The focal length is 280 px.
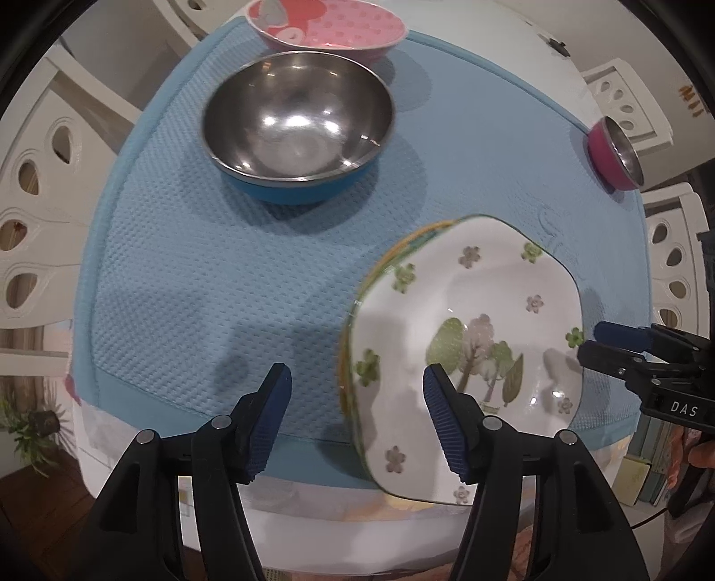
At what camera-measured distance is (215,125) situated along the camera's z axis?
0.394 ft

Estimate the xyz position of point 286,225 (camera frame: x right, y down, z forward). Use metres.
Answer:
(-0.047, -0.048, 0.176)

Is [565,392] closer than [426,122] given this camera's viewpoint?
Yes

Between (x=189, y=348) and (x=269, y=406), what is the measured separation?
0.112 m

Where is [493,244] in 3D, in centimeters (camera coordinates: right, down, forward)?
(7.4, -2.8, 13.3)

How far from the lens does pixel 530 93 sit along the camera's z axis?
0.240 metres

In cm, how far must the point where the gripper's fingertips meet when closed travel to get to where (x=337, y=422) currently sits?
6.3

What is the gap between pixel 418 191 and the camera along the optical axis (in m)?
0.192

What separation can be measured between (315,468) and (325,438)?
2.6 cm

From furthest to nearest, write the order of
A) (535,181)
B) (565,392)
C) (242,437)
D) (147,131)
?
(535,181), (147,131), (565,392), (242,437)

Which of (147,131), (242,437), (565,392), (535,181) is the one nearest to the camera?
(242,437)

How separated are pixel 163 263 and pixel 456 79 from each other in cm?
33.0

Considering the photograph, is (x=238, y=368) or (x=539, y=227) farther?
(x=539, y=227)

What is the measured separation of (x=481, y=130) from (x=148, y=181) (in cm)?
30.3

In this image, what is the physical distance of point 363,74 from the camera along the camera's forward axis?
128 millimetres

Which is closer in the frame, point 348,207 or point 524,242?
point 524,242

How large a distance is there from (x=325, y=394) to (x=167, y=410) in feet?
0.385

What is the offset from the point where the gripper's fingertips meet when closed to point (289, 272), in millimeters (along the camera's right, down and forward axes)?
(-43, -50, 43)

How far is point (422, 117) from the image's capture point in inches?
7.91

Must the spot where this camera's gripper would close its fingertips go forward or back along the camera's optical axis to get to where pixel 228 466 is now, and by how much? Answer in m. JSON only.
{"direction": "back", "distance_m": 0.072}

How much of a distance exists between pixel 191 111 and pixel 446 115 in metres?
0.232

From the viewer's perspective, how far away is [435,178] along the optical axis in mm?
196

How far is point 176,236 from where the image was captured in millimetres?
164

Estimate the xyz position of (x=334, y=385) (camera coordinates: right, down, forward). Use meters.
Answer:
(-0.014, 0.057, 0.170)

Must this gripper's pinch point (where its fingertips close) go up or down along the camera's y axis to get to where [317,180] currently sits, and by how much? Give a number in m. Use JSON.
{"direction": "up", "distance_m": 0.089}

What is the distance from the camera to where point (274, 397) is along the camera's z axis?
8.9 centimetres

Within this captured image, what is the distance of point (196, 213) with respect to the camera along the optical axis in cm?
16.7
